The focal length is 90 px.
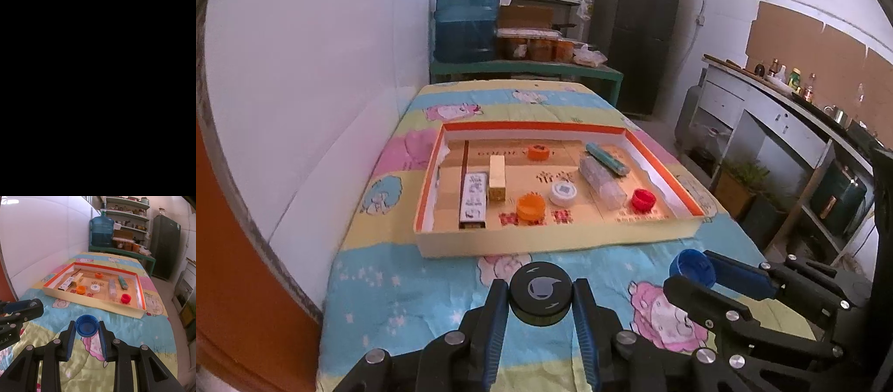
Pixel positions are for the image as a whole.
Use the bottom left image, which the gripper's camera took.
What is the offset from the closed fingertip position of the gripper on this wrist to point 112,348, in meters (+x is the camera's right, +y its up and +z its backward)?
(0.027, -0.004, 0.055)

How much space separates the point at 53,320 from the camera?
195mm

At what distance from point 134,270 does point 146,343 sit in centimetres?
42.9

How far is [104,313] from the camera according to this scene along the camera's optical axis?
8.97 inches

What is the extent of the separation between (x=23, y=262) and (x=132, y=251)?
3.609 ft

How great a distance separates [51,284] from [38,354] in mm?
271

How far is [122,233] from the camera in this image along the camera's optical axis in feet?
3.13

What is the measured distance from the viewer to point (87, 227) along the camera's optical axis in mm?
801

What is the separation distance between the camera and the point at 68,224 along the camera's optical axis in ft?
1.49

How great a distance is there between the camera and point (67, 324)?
194mm

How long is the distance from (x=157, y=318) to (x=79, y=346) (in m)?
0.23

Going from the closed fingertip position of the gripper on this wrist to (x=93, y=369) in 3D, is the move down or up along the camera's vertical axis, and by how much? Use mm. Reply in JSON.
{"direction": "down", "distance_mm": 88}

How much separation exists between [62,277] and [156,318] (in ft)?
1.19

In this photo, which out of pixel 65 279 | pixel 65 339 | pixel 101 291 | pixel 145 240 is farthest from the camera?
pixel 145 240

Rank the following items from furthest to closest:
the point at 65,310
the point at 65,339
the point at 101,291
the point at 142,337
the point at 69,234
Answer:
the point at 69,234 > the point at 101,291 > the point at 65,310 > the point at 142,337 > the point at 65,339

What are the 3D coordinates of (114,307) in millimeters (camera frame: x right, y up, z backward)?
(41, -32, -223)

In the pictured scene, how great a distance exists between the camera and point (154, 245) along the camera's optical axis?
5.069 feet

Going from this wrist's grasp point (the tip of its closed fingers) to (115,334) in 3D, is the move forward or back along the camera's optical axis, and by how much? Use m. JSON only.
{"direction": "forward", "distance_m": 0.060}

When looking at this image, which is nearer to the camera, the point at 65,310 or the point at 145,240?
the point at 65,310

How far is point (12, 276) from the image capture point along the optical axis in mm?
200

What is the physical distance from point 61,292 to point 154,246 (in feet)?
7.07

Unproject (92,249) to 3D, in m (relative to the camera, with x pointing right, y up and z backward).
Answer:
(-0.056, 0.528, -1.012)

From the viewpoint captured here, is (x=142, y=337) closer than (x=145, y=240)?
Yes

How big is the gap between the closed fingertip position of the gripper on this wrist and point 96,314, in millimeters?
98

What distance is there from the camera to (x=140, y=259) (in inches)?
74.98

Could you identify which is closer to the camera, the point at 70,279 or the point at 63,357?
the point at 63,357

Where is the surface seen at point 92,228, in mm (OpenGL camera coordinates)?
(-37, 773, -891)
